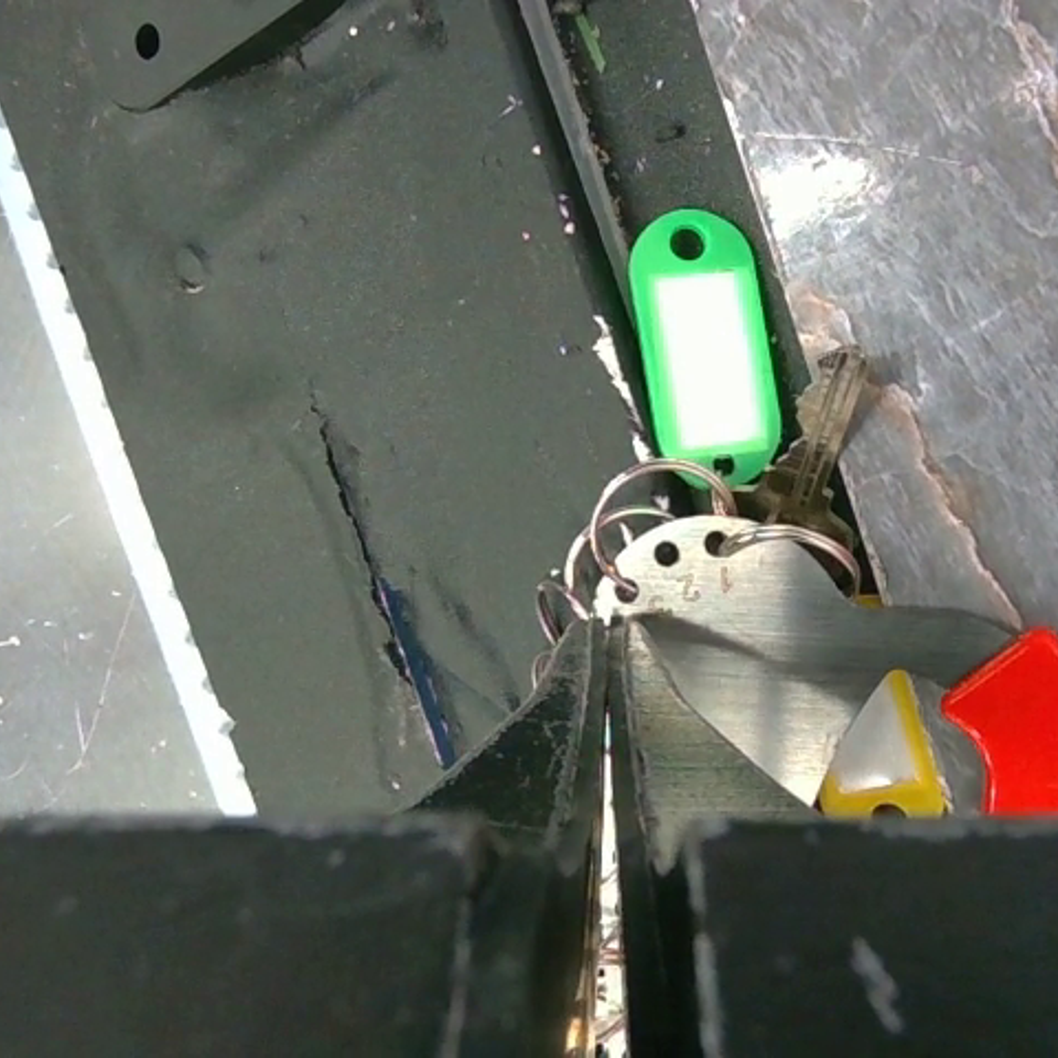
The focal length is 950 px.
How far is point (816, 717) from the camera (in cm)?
14.6
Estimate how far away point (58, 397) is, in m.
0.211
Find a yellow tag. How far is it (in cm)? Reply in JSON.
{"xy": [882, 763], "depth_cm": 14.3}
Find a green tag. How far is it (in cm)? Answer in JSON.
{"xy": [708, 355], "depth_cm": 15.6}
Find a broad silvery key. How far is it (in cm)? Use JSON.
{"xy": [770, 651], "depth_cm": 14.6}
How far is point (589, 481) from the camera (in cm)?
16.5
